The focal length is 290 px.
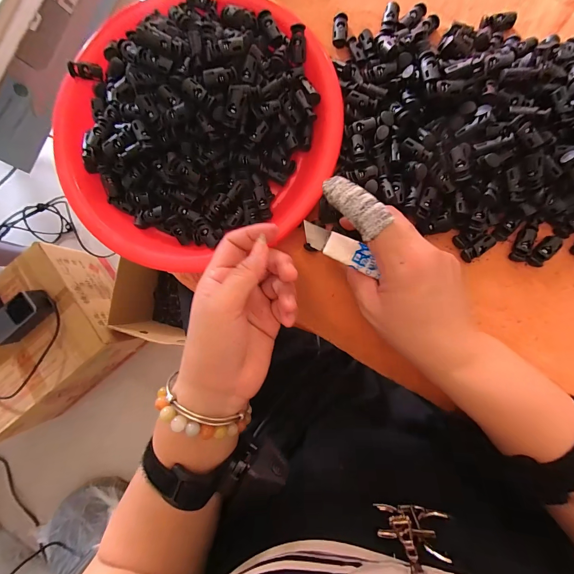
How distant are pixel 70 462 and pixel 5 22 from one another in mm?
1052

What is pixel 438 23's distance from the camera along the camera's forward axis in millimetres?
268

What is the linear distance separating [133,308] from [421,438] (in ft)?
2.032

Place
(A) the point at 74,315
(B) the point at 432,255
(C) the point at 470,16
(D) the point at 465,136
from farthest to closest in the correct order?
(A) the point at 74,315 → (C) the point at 470,16 → (D) the point at 465,136 → (B) the point at 432,255

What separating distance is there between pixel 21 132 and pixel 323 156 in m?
0.448

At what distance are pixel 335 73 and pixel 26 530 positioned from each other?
1.259m

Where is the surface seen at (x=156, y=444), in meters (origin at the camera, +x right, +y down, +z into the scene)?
(-0.096, 0.117, 0.217)

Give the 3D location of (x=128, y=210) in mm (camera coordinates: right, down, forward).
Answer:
(-149, -71, 276)

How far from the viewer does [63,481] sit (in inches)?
34.30

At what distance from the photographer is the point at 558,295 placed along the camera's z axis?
0.820 ft

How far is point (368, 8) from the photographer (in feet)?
0.924

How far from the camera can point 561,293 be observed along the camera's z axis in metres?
0.250

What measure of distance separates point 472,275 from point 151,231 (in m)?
0.294

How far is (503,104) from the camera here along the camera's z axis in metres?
0.235

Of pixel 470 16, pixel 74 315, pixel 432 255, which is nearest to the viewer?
pixel 432 255

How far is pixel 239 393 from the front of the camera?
207 millimetres

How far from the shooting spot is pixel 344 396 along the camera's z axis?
347 millimetres

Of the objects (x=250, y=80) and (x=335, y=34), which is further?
(x=335, y=34)

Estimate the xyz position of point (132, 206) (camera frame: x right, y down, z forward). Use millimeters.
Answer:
(-142, -74, 270)

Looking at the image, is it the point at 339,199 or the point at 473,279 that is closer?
the point at 339,199

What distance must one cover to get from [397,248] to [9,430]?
0.859 metres

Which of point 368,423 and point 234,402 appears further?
point 368,423

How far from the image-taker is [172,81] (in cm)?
23.5
